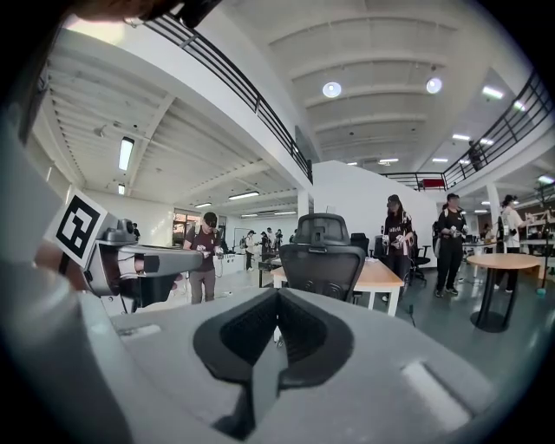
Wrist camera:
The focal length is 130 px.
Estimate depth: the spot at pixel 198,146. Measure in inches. The depth is 72.0 in.
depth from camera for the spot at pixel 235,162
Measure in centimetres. Around 243.7 cm.
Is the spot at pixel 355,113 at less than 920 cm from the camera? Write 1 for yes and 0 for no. 1
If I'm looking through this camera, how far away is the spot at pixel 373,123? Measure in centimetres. Somewhere near 415.6 cm.
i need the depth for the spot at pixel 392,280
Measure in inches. 25.0 in from the camera.
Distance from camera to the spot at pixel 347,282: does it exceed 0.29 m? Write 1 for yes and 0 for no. 1
